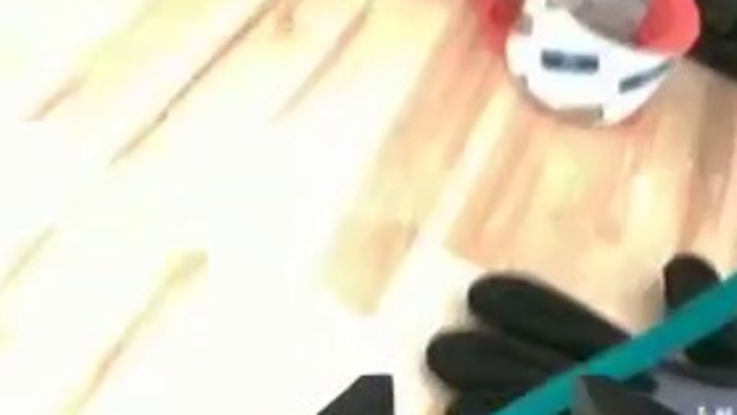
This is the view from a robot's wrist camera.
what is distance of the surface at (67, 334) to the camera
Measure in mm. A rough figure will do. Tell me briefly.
314 millimetres, roughly.
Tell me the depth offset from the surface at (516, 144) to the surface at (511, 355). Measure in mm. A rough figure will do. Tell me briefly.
-105 millimetres.
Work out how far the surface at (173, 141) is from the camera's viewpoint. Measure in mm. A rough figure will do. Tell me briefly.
386 millimetres or so.
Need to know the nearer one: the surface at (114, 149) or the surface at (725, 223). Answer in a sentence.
I'd say the surface at (114, 149).
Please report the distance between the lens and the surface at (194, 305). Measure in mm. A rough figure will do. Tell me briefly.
Maybe 333 millimetres.
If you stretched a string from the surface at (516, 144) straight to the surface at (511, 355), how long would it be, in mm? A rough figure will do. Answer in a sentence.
It's about 139 millimetres.
